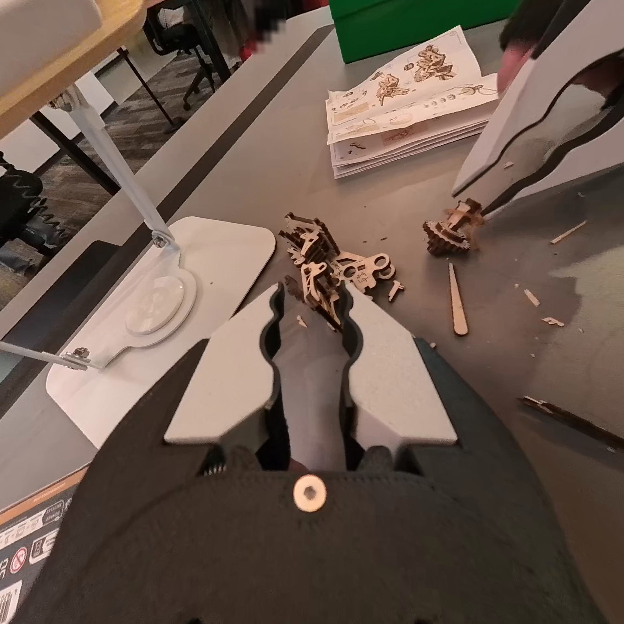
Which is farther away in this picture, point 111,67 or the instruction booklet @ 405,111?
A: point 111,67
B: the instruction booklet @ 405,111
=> A
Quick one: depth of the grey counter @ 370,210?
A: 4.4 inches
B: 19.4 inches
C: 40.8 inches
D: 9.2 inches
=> D
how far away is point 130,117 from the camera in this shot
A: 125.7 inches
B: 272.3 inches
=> A
